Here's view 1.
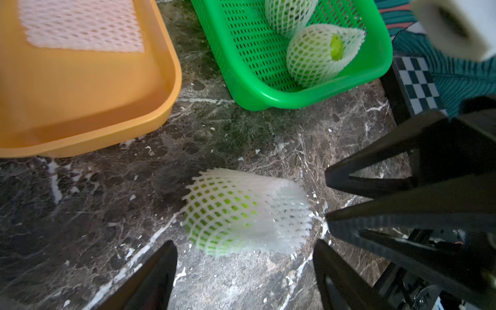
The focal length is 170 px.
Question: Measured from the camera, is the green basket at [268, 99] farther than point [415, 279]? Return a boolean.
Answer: False

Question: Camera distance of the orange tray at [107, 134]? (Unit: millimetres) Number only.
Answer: 138

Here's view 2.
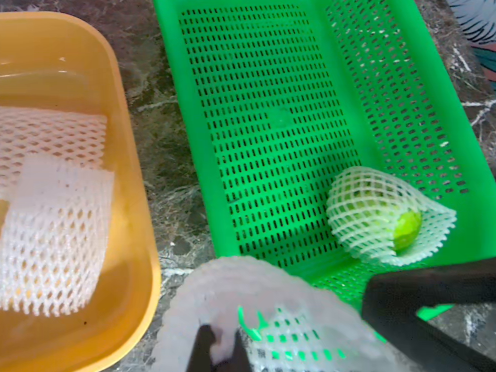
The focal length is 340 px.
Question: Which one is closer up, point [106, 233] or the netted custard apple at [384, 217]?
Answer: point [106, 233]

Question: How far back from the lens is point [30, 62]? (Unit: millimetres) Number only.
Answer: 270

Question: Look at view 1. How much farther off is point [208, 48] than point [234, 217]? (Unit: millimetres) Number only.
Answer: 123

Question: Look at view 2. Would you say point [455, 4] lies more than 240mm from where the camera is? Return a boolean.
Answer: True

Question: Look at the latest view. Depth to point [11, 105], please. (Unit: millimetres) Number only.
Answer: 269

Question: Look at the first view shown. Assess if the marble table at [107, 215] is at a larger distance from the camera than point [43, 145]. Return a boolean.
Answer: True

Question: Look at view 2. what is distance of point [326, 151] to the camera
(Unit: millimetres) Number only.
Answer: 382

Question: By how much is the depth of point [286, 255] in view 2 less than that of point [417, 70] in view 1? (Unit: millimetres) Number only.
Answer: 59

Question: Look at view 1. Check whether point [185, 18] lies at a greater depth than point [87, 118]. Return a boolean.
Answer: True

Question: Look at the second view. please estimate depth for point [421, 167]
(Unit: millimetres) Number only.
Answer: 359

